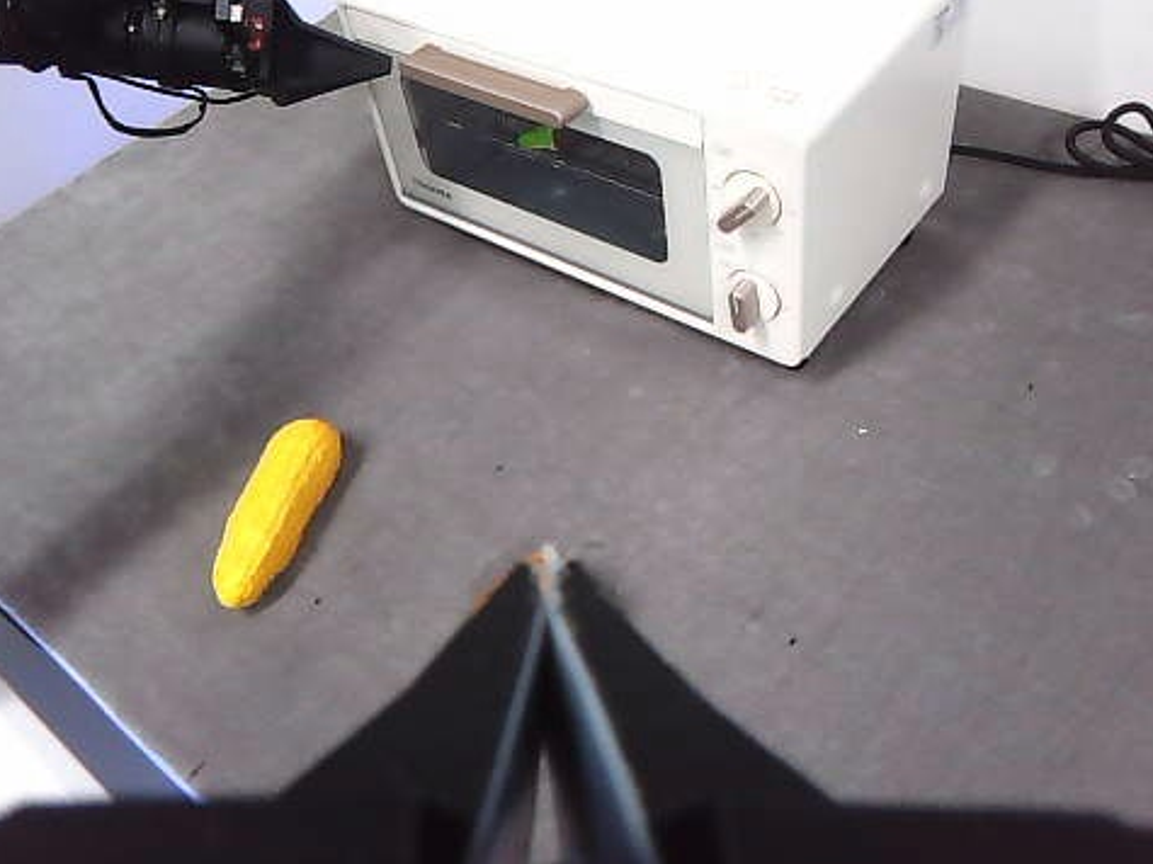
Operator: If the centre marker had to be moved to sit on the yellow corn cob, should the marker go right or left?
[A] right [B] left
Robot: B
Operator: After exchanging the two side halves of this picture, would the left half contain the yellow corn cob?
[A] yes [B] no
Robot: B
